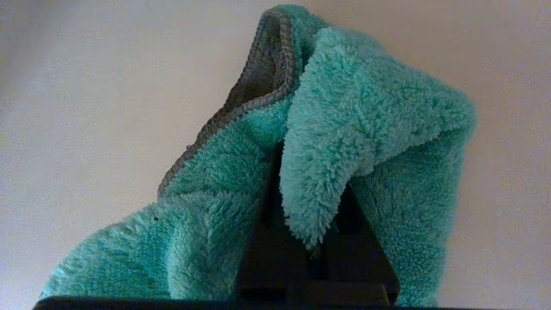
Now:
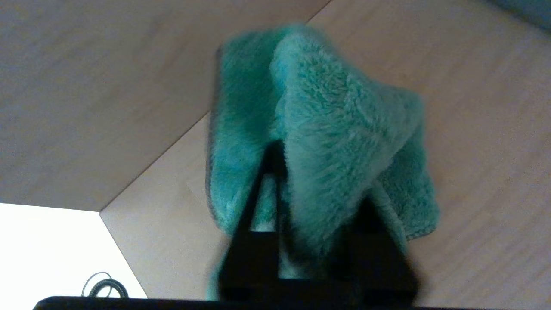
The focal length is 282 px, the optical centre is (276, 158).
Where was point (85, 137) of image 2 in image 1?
out of view
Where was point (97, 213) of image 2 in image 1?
out of view
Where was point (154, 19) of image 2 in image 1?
out of view
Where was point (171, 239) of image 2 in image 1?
out of view
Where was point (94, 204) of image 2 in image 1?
out of view
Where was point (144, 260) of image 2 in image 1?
out of view
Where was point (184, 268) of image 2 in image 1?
out of view
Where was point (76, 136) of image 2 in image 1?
out of view
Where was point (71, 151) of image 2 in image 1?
out of view
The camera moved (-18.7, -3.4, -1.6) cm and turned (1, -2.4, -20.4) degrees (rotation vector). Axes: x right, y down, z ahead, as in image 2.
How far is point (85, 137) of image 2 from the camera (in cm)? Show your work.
Same point in image 1: out of view, so can't triangulate
Depth by eye: about 16.8 cm
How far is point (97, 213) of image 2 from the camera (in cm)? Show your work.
Same point in image 1: out of view, so can't triangulate
Depth by eye: about 22.6 cm
